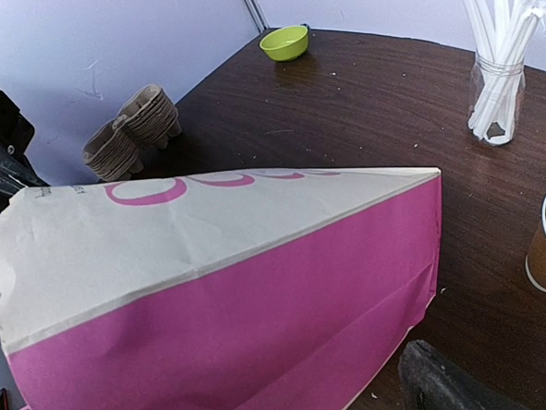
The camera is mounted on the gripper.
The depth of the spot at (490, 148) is 14 inches.
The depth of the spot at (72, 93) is 24 inches.
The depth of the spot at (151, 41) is 27 inches.
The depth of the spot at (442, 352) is 10 inches.
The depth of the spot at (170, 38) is 28 inches.
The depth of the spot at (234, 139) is 22 inches.
